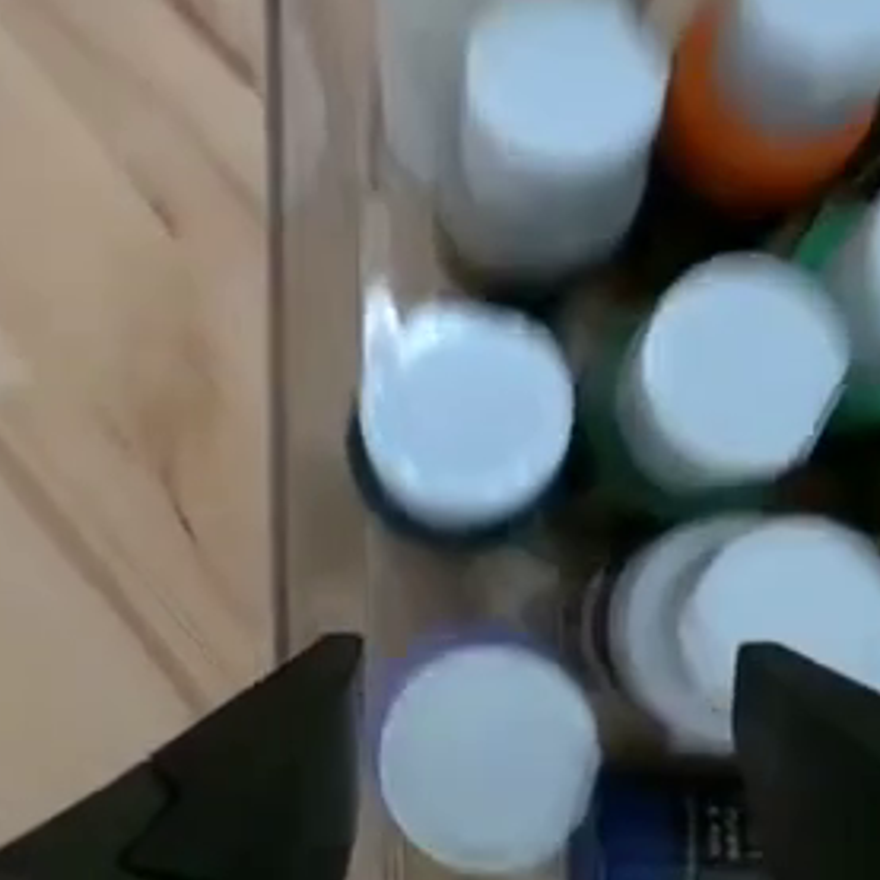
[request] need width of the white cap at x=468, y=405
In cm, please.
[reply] 2.6 cm
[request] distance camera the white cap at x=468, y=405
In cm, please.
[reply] 12.9 cm
